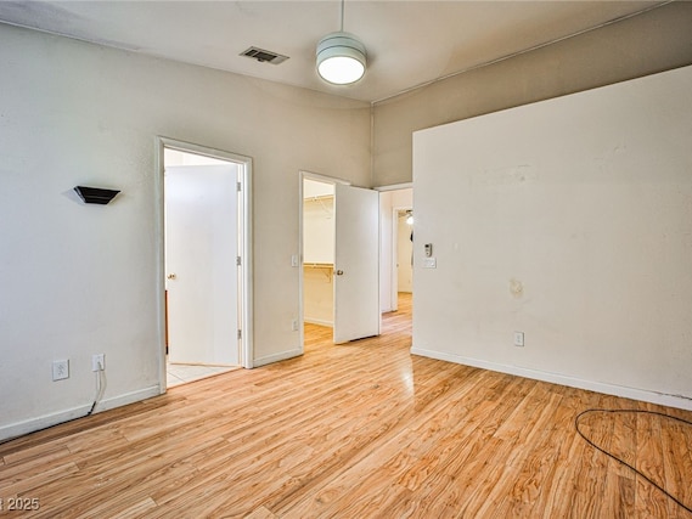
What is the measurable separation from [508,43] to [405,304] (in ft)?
19.1

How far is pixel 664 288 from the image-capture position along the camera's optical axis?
8.54ft

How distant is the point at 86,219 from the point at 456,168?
3391 mm

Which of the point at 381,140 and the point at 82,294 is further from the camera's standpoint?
the point at 381,140

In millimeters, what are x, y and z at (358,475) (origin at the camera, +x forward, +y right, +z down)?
(1899, 70, 1182)

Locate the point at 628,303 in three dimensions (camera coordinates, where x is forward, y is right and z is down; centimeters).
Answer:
(275, 231, 36)

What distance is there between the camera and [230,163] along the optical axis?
12.1ft

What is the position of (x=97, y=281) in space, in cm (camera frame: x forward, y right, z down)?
(277, -191, 17)

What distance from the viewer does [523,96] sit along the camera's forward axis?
11.7ft

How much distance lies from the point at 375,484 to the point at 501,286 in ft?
7.63

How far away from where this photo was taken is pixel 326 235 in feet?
20.0

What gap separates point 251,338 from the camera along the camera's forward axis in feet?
12.1

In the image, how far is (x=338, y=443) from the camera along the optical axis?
7.33ft

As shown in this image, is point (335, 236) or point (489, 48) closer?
point (489, 48)

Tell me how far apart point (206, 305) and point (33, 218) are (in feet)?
5.41

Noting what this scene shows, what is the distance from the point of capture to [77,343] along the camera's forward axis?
2.69m

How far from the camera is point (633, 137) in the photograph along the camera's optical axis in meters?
2.72

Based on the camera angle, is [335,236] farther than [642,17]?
Yes

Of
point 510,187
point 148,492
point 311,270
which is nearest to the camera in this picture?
point 148,492

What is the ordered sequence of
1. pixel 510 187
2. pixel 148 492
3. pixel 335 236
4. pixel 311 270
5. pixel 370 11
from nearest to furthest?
pixel 148 492 → pixel 370 11 → pixel 510 187 → pixel 335 236 → pixel 311 270

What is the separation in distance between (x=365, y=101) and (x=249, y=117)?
72.6 inches

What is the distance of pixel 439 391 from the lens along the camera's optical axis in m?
2.99

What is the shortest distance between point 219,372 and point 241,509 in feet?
6.77
